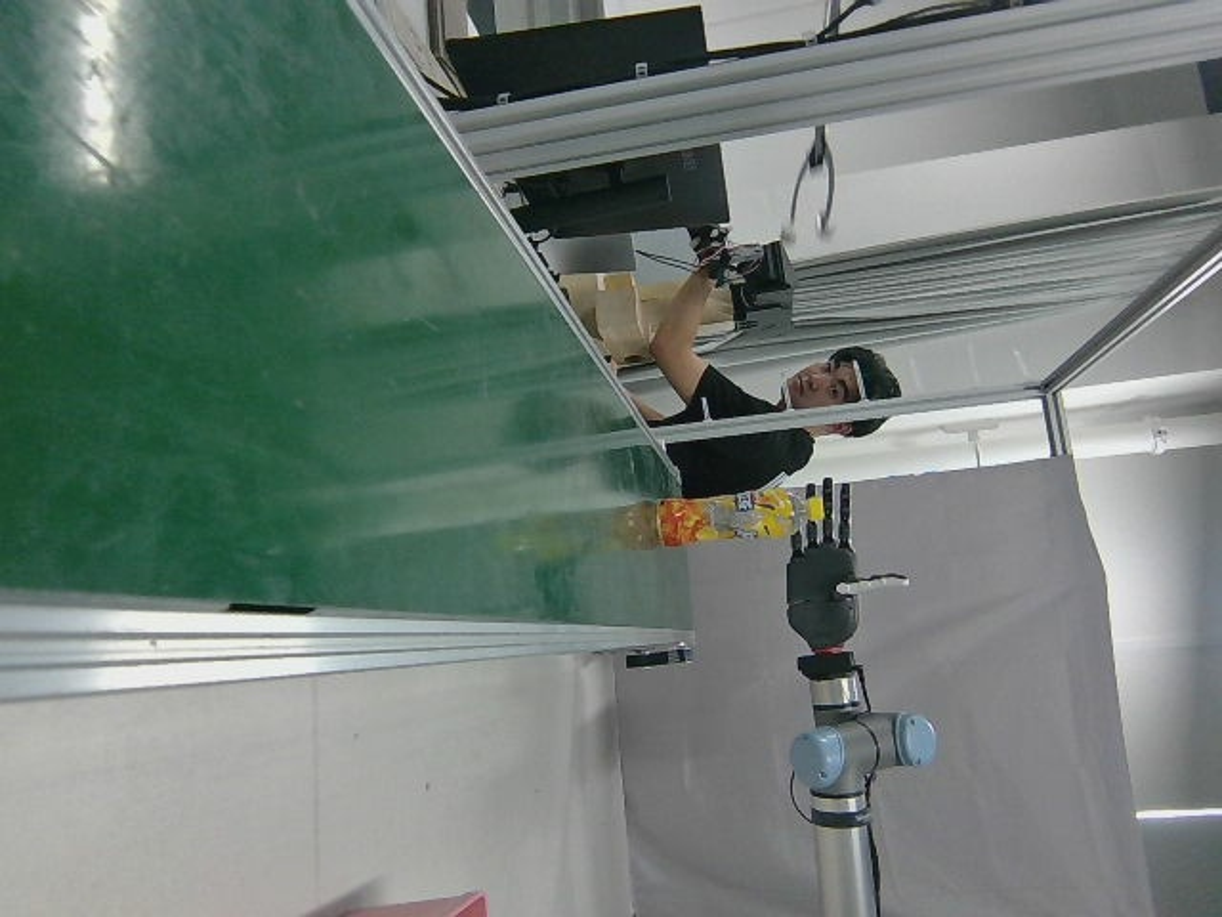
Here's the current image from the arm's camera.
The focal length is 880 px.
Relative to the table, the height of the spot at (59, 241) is 0 cm.
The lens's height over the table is 14 cm.
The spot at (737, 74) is 15 cm above the table.
